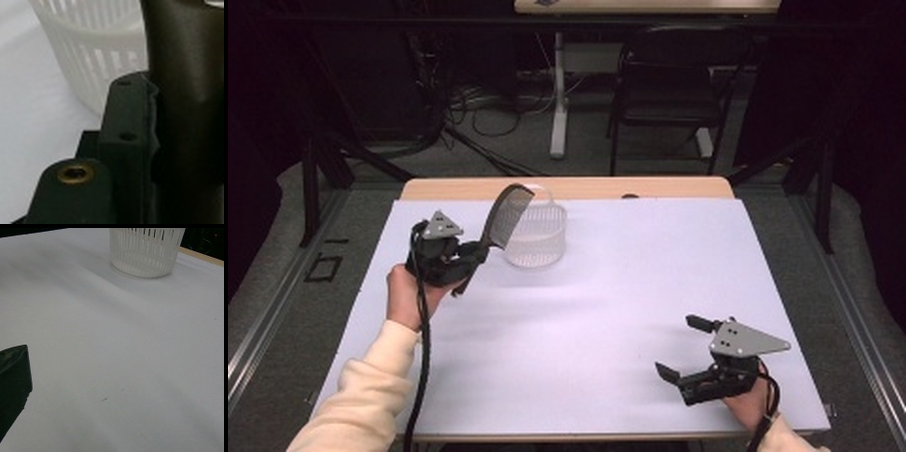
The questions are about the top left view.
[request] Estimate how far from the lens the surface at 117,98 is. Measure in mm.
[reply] About 95mm.
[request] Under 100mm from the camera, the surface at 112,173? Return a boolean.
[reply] True
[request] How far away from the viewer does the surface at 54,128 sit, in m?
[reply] Its depth is about 0.261m.
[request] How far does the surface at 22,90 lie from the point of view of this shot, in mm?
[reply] It's about 281mm away.
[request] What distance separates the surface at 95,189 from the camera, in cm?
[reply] The camera is 7.0cm from the surface at 95,189.
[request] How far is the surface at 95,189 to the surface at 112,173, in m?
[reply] Estimated: 0.009m.
